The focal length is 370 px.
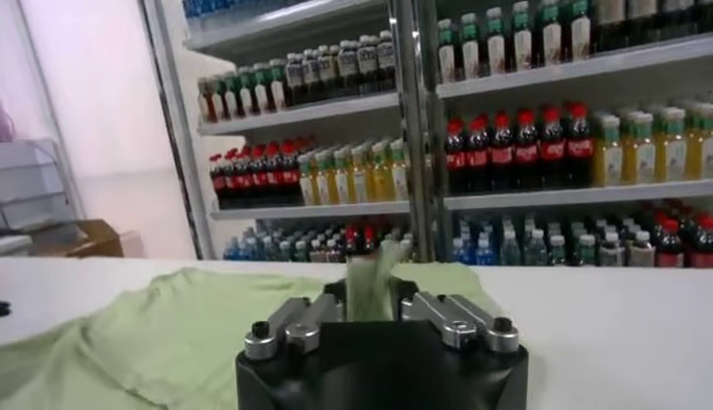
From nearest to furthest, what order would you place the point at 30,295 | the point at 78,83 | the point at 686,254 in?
the point at 30,295 → the point at 686,254 → the point at 78,83

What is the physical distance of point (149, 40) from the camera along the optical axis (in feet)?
4.58

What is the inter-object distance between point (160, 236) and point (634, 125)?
2.74 meters

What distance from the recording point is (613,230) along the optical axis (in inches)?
43.08

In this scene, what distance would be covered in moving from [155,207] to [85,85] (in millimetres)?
953

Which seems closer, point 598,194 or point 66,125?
point 598,194

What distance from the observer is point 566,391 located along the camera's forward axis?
0.28m

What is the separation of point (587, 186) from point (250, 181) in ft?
3.90

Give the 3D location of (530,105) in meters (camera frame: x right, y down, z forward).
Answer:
(0.623, -0.381, 1.346)

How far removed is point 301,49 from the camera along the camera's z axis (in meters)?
1.60

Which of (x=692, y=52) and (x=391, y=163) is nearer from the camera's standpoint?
(x=692, y=52)

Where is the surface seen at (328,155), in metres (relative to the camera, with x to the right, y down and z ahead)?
(-0.121, -0.200, 1.372)

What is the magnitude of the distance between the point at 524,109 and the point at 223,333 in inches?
47.38

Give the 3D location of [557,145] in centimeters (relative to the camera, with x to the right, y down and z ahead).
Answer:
(57.4, -18.7, 107.1)

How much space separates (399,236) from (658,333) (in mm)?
1076

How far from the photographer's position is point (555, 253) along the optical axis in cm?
111.5

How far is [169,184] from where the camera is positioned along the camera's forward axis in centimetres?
245.4

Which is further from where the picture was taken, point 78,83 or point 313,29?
point 78,83

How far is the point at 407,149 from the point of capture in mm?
1126

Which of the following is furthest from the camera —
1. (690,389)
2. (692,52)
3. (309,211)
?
(309,211)

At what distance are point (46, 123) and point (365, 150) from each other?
278.1cm

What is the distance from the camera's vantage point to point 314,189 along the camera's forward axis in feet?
4.58

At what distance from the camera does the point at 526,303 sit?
1.322 feet
